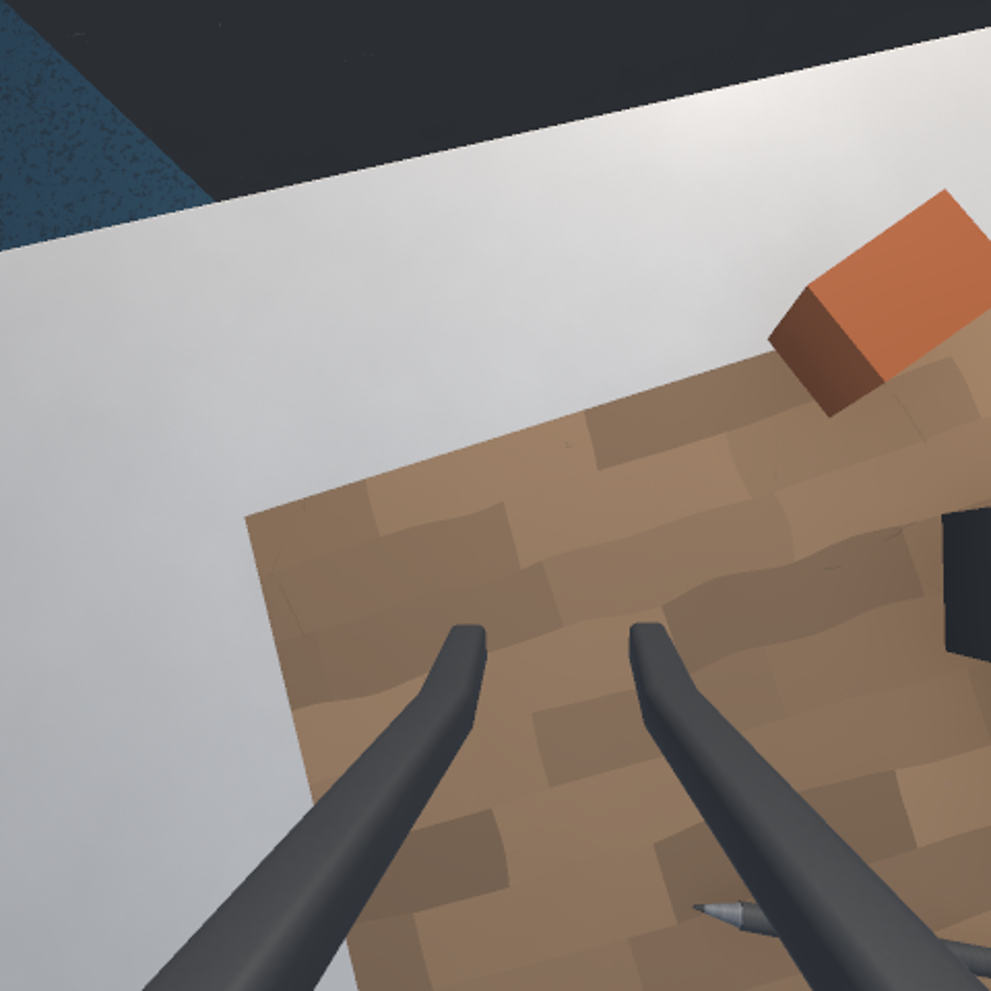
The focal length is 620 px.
**The distance from the gripper fingertips to point 422,232 is what in m?**
0.17 m

**to reach the pen the gripper should move how much each direction in its frame
Use m.**
right by 0.13 m, down by 0.12 m, forward by 0.02 m

**left or right of the gripper, the block at 892,302?**
right

**Robot self-check: advance 0.1 m in gripper direction; still short of the block at 892,302?**
no

**left or right to line up w/ point 903,736?**
right

**At what distance from the camera does point 903,736 appear in m?**
0.20 m

